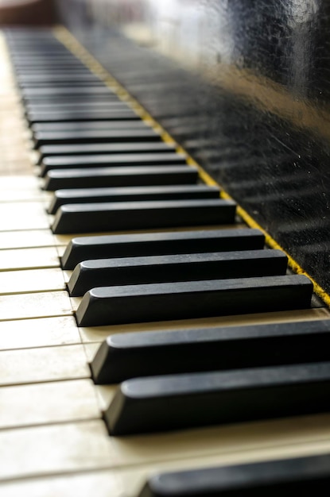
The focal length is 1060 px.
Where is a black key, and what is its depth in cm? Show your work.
Pixel: (192, 300)
Edge pixels: (78, 308), (312, 289)
Apparent size = √((312 − 78)² + (308 − 289)²) = 235 px
True size ≈ 9.3 cm
Depth = focal length × true size / apparent size = 1060 × 9.3 / 235 = 41.9 cm
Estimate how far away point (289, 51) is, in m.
0.460
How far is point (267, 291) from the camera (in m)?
0.427
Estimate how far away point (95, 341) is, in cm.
40.1
